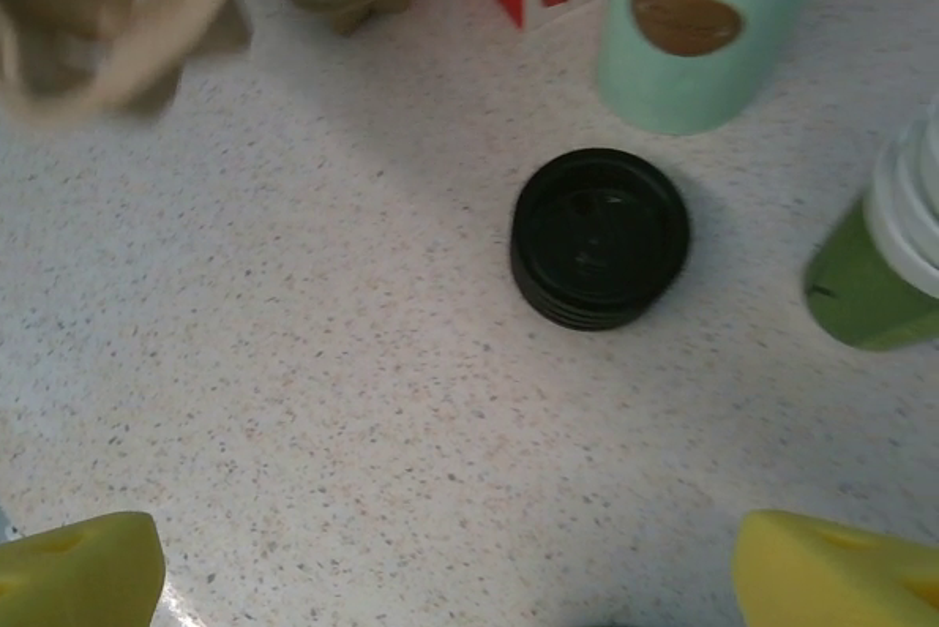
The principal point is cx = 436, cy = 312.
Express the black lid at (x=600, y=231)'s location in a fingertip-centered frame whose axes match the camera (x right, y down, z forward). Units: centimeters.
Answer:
[8.5, -7.8, 23.3]
